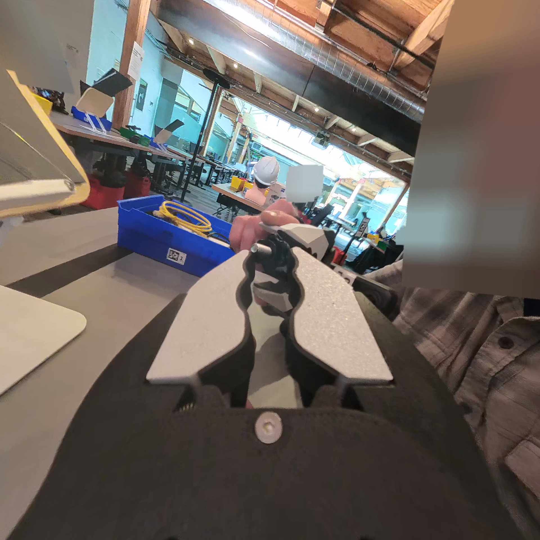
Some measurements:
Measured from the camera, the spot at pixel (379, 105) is 12.3 feet away.
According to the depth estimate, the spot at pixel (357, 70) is 10.3 feet from the camera.
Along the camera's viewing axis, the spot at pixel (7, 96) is 0.8 feet out.
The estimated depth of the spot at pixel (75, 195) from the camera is 0.9 feet.
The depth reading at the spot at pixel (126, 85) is 6.8 feet.
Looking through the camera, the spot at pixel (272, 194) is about 6.9 feet away.
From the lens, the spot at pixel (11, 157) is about 0.7 feet away.
